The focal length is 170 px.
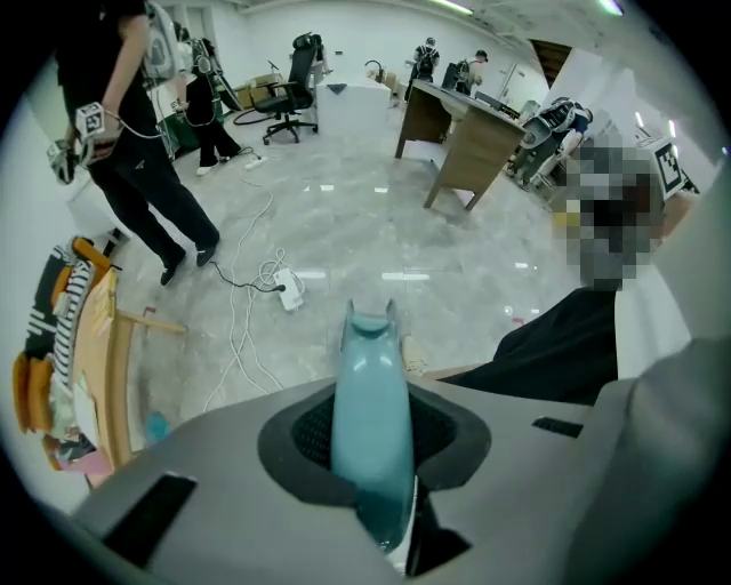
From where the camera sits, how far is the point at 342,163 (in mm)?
1262

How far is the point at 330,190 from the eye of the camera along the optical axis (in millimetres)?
1110

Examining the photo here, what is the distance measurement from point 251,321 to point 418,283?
867 mm

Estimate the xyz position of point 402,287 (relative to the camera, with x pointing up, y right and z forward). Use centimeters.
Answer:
(2.3, 19.1, 89.0)

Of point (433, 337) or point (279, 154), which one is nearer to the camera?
point (433, 337)

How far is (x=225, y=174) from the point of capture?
1.12 metres

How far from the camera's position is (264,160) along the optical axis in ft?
3.91

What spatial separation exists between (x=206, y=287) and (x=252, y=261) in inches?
12.39

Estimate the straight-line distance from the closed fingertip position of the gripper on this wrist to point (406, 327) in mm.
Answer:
737

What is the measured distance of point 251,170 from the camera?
114.7 cm

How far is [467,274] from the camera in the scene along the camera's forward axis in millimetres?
976

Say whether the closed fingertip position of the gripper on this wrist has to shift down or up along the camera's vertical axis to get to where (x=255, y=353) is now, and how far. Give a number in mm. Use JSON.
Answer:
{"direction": "down", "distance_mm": 228}

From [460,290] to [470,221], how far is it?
2.148ft

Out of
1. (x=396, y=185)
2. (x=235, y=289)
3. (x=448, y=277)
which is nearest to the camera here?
(x=235, y=289)

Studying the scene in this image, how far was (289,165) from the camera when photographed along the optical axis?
1202 mm

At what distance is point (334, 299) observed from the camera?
32.27 inches

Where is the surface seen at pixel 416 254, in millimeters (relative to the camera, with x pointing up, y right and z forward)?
(221, 295, 979)

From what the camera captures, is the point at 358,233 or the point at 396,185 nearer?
the point at 358,233

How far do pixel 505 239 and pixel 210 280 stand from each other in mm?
2094

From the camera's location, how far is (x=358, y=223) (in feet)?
3.34

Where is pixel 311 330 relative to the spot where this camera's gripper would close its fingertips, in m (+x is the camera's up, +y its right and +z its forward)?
(-0.124, -0.257, 0.644)

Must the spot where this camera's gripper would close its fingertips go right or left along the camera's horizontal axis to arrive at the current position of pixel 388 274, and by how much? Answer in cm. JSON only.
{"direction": "right", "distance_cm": 11.3}

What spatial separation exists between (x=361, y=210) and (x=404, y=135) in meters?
0.92

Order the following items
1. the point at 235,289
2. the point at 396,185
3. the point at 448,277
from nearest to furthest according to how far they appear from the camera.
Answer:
the point at 235,289
the point at 448,277
the point at 396,185

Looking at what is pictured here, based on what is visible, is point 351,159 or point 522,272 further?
point 351,159

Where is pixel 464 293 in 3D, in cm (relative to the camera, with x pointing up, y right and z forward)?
(-0.8, 57.0, 92.5)

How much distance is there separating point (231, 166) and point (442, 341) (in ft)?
7.30
